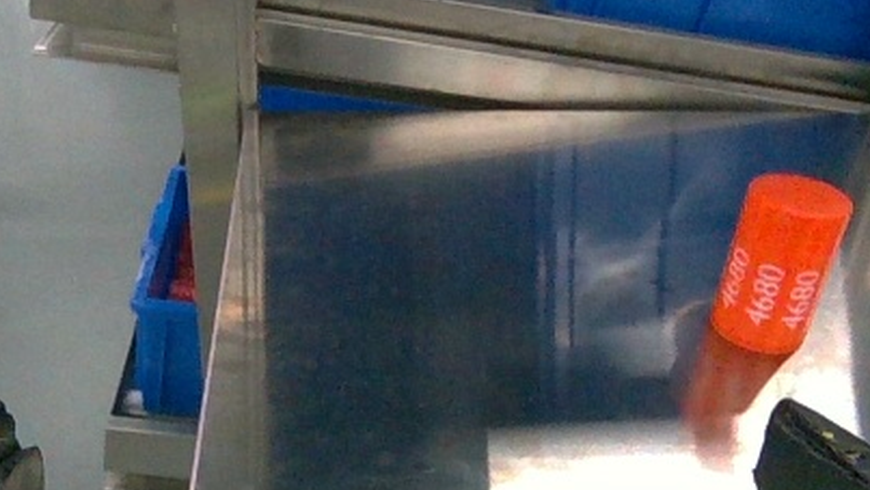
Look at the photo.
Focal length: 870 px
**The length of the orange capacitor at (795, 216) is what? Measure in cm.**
9.1

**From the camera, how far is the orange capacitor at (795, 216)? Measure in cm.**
41.2

